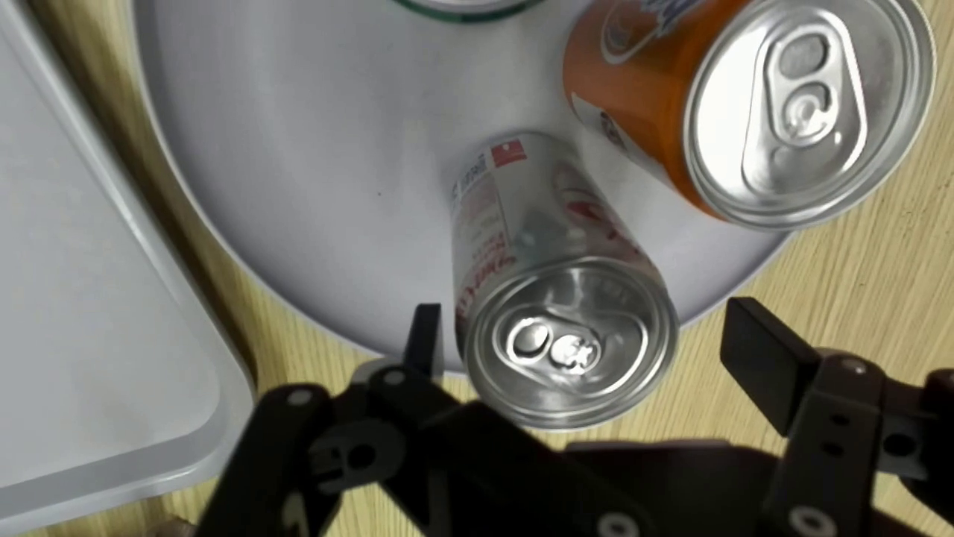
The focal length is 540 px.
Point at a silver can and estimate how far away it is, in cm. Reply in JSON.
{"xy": [554, 284], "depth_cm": 12.8}
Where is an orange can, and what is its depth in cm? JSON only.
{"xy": [649, 96], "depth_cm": 12.7}
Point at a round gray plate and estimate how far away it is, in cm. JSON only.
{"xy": [320, 172], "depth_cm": 21.8}
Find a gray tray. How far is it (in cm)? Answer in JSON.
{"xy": [90, 262], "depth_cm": 22.8}
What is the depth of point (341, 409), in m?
0.109
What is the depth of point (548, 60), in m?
0.206
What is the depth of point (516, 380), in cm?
13.9
